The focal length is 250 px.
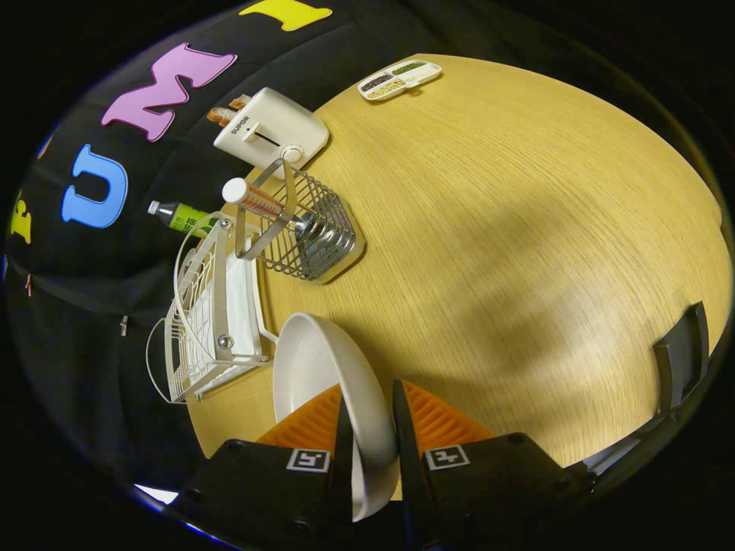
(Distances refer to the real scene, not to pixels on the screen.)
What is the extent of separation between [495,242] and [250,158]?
1.147 ft

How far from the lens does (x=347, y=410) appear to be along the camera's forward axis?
0.10 m

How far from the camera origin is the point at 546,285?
0.13 metres

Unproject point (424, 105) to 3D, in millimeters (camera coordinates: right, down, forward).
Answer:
(72, -255, 246)

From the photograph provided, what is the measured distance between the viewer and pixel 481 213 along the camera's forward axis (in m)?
0.17

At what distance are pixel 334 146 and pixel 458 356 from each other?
35.7 centimetres

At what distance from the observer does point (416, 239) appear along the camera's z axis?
0.20 metres

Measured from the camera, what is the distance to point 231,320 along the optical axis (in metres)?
0.35

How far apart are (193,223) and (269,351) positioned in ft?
1.21

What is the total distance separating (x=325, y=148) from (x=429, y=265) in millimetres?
299

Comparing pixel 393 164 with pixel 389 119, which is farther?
pixel 389 119

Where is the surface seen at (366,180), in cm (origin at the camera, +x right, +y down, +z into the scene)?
(-0.2, -12.1, 26.1)

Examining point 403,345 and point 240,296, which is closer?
point 403,345

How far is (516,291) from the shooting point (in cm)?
13.9

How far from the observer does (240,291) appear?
1.150 feet

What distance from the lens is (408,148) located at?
238mm

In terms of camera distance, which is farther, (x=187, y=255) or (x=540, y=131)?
(x=187, y=255)

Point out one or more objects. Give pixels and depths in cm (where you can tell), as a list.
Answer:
- wooden desk (527, 229): 14.4 cm
- white plate (319, 367)
- spoon (266, 206)
- dish rack (210, 321)
